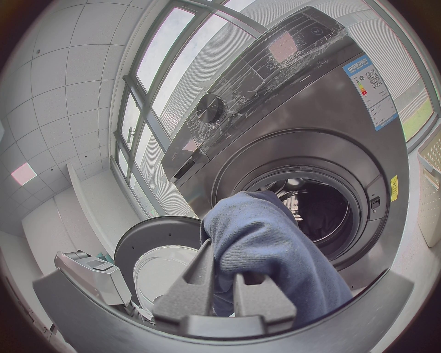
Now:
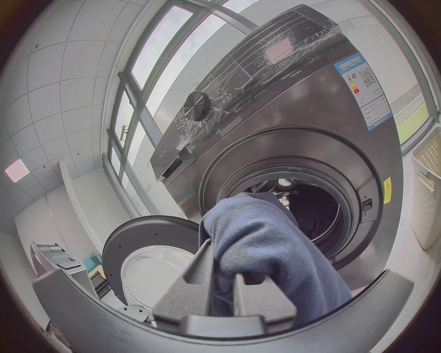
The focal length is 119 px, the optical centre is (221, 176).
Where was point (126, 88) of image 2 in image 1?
[131, 90]
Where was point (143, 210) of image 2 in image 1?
[151, 210]
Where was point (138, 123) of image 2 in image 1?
[145, 124]
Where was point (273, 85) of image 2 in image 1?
[285, 88]
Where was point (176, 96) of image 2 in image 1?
[182, 98]
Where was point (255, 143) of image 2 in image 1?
[268, 144]
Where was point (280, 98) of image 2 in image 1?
[292, 101]
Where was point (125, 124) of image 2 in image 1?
[132, 126]
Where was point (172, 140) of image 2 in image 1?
[184, 142]
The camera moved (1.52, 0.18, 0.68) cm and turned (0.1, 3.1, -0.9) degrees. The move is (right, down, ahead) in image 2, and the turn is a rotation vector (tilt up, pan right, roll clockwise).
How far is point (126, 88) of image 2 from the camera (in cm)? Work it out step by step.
Match in image 1: (131, 90)
Lens distortion: too large to triangulate
Estimated depth ≈ 124.5 cm
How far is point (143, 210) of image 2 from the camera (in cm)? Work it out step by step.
Match in image 1: (151, 210)
Lens distortion: too large to triangulate
Estimated depth ≈ 261.5 cm
